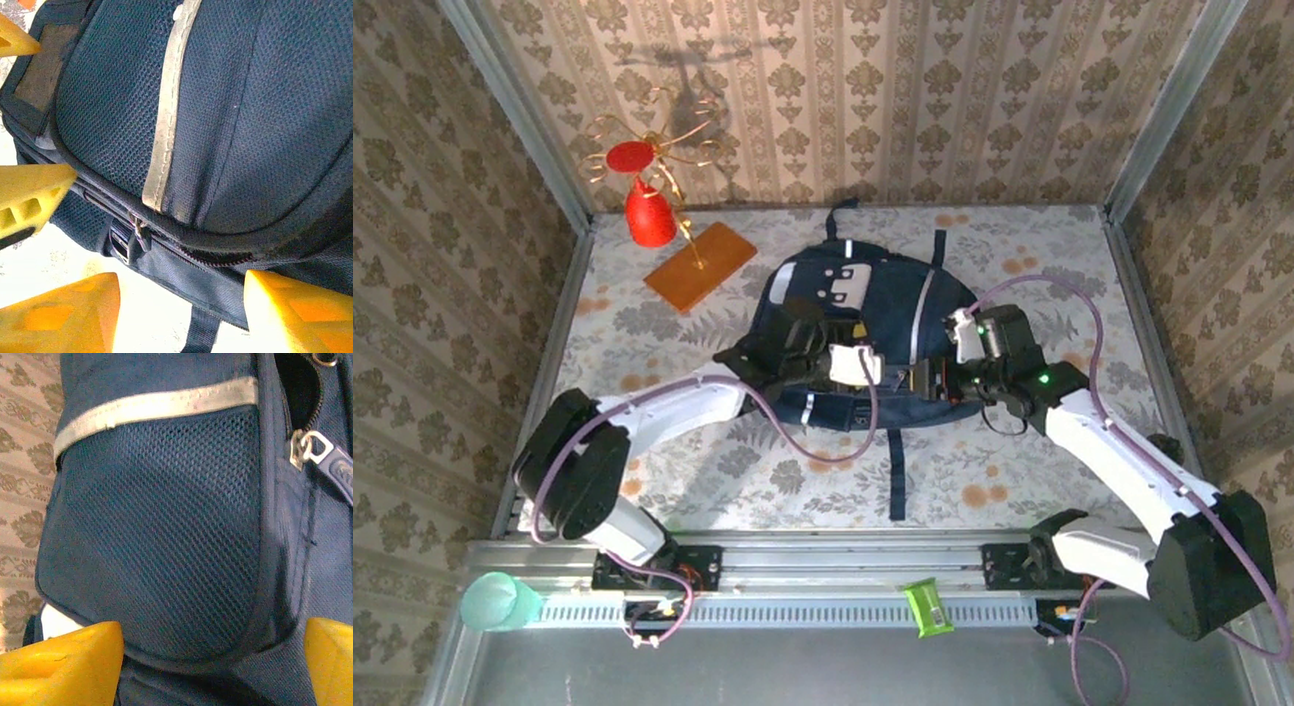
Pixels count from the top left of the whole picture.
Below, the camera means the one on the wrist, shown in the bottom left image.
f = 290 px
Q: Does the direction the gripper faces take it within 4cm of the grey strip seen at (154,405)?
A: no
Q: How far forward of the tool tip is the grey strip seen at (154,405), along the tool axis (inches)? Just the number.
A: 1.9
